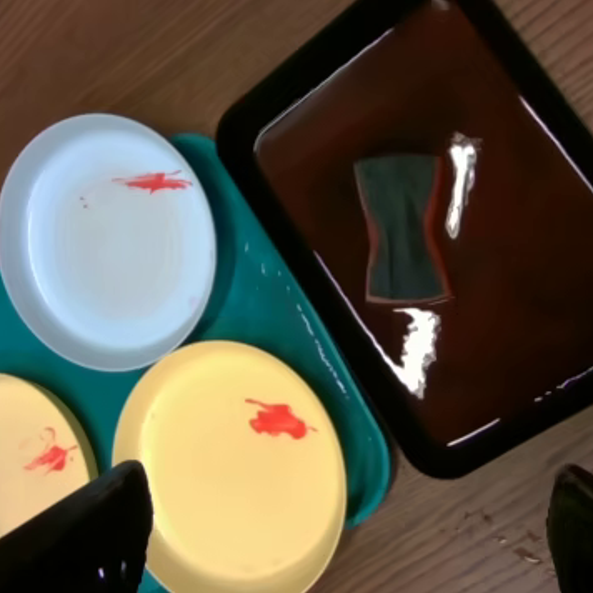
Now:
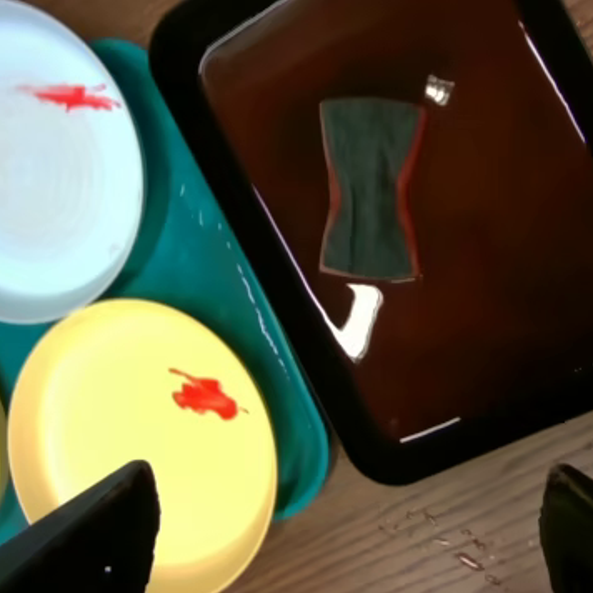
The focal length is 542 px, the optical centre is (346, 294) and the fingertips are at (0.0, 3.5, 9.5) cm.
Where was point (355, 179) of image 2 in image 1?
[388, 222]
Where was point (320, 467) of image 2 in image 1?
[383, 476]
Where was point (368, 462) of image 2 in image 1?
[424, 466]
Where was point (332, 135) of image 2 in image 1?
[366, 189]
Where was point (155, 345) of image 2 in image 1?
[232, 380]
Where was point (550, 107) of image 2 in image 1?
[544, 145]
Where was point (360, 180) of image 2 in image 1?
[393, 222]
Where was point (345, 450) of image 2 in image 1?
[406, 458]
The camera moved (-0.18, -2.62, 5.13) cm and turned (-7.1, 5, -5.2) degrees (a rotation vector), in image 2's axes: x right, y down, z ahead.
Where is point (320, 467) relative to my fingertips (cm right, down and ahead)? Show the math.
Match in image 1: (383, 476)
Lens distortion: small
Corrected for the turn = (383, 476) rotated by (7.1, -5, 5.2) degrees = (322, 404)
Shift in y = 404 - 467 = -63 px
Pixels from centre = 404 - 294 = 110 px
Depth = (focal length × move down - pixels from centre × move ahead) / shift = (542 × (-2.62) - 110 × 5.13) / (-63) = (-1420.04 - 564.3) / (-63) = -1984.34 / (-63) = 31.5 cm
Right of the camera = (x - centre x) × depth / focal length = (320 - 346) × 31.5 / 542 = -1.5 cm
Down from the camera = (y - centre y) × depth / focal length = (467 - 294) × 31.5 / 542 = 10.1 cm
Offset = (right, down, depth) - fingertips = (-1.5, 10.1, 31.5) - (0.0, 3.5, 9.5) = (-1.5, 6.6, 22.0) cm
Would closing now pinch that exact spot? no
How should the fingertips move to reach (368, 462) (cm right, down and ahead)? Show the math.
Match in image 1: (424, 466)
Lens distortion: small
Corrected for the turn = (424, 466) rotated by (7.1, -5, 5.2) degrees = (362, 398)
Shift in y = 398 - 462 = -64 px
Pixels from centre = 398 - 294 = 104 px
Depth = (focal length × move down - pixels from centre × move ahead) / shift = (542 × (-2.62) - 104 × 5.13) / (-64) = (-1420.04 - 533.52) / (-64) = -1953.56 / (-64) = 30.5 cm
Right of the camera = (x - centre x) × depth / focal length = (368 - 346) × 30.5 / 542 = 1.2 cm
Down from the camera = (y - centre y) × depth / focal length = (462 - 294) × 30.5 / 542 = 9.5 cm
Offset = (right, down, depth) - fingertips = (1.2, 9.5, 30.5) - (0.0, 3.5, 9.5) = (1.2, 6.0, 21.0) cm
Would closing now pinch that exact spot? no
